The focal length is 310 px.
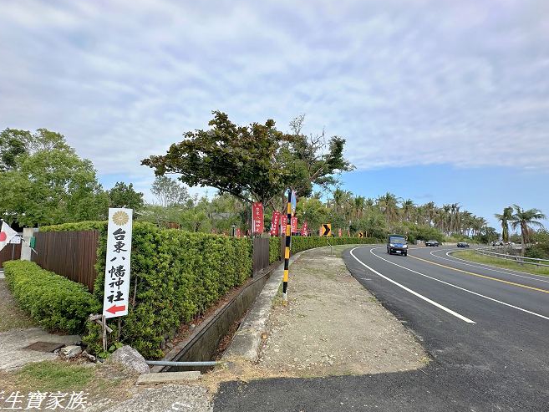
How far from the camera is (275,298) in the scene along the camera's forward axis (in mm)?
7692

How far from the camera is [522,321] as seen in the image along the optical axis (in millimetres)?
6698

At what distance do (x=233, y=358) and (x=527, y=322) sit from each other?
632 cm

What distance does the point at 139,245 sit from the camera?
402cm

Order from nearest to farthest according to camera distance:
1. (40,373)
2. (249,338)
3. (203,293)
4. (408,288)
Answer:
(40,373) → (249,338) → (203,293) → (408,288)

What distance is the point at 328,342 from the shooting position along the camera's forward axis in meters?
4.88

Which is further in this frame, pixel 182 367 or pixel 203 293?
pixel 203 293

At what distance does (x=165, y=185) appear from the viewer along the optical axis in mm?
58556

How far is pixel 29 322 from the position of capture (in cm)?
544

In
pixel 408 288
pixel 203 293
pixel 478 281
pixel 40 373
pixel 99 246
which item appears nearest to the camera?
pixel 40 373

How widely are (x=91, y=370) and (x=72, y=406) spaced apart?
2.33ft

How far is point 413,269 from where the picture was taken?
55.5ft

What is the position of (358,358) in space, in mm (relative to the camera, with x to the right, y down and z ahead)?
(1149, 2098, 4252)

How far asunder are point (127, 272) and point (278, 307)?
412 cm

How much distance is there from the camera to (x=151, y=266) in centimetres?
414

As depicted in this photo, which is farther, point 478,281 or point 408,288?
point 478,281

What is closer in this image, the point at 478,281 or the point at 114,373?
the point at 114,373

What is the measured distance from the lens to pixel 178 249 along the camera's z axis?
4.91 metres

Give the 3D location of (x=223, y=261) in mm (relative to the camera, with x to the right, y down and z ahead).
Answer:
(-1331, 1432, 7908)

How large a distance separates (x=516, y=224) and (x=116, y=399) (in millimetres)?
36861

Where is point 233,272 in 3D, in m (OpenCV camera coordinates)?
(-1.21, 1.93, 8.94)

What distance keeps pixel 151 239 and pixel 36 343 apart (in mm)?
2384

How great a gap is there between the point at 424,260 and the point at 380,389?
24.0 meters
